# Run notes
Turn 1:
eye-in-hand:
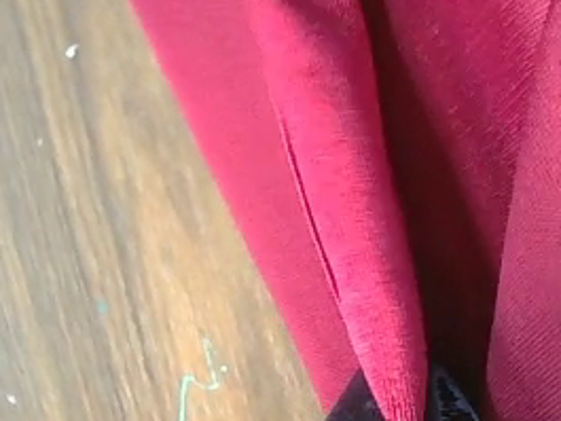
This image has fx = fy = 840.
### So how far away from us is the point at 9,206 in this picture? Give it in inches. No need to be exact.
About 10 in.

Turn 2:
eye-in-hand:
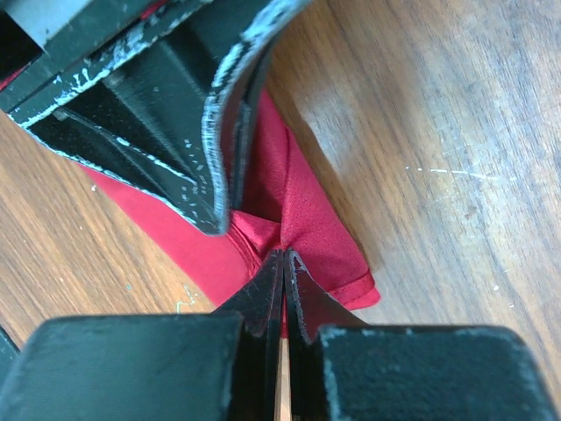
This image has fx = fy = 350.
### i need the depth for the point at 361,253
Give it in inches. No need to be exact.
The camera is 6 in from the point at 361,253.

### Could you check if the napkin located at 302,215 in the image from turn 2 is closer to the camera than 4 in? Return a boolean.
false

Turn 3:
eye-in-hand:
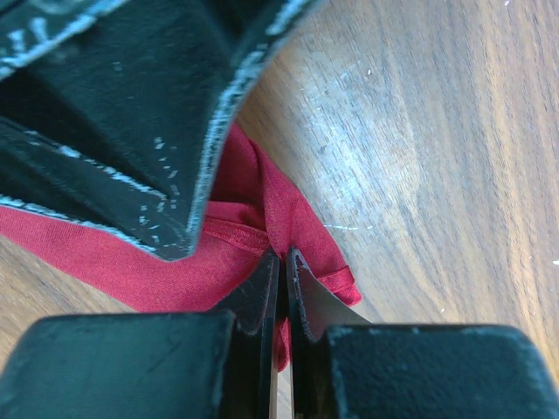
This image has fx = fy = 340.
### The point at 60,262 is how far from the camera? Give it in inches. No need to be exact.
6 in from the camera.

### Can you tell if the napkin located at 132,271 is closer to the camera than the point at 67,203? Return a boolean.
false

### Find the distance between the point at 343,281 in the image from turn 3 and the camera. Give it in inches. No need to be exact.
The point at 343,281 in the image from turn 3 sits about 6 in away.

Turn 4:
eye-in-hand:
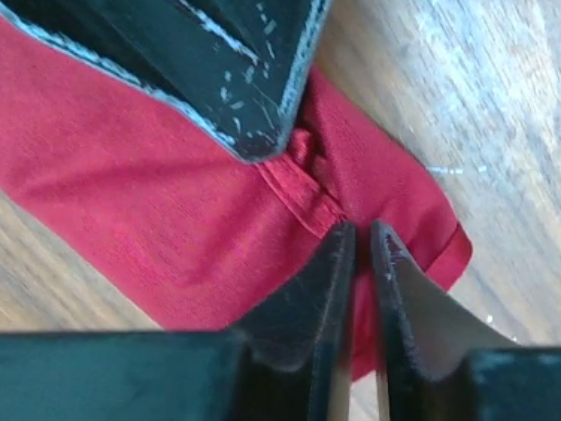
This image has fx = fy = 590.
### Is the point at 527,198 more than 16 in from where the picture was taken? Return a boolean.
false

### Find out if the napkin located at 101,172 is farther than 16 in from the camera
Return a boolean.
false

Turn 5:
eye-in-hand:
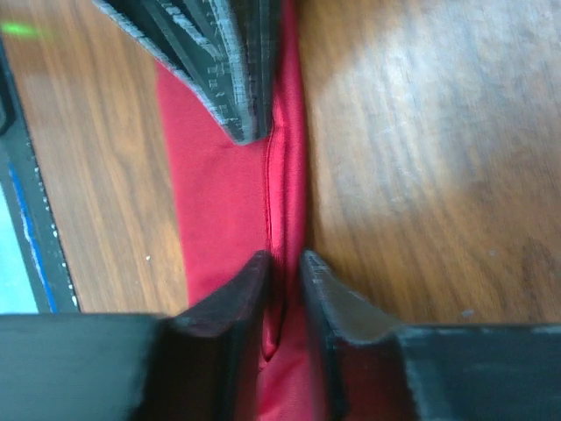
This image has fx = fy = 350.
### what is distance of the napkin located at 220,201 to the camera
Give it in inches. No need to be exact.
Roughly 6 in from the viewpoint.

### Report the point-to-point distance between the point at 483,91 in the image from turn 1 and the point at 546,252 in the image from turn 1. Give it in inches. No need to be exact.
approx 1 in

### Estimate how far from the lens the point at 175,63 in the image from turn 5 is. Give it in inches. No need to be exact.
The point at 175,63 in the image from turn 5 sits about 5 in away.

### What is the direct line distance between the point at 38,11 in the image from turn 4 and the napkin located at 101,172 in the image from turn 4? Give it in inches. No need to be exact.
Close to 3 in.

